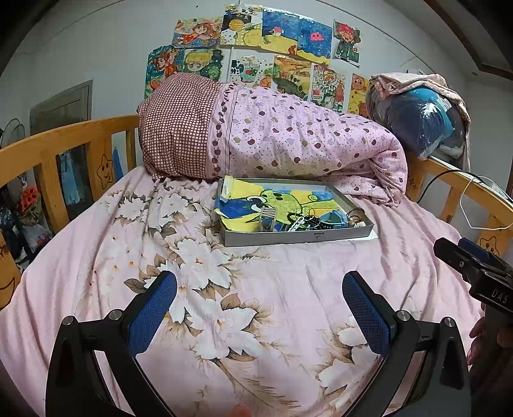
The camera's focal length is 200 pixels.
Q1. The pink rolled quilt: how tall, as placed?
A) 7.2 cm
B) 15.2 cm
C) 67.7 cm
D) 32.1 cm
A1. D)

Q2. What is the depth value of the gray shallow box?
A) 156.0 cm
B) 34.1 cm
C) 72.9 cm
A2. B)

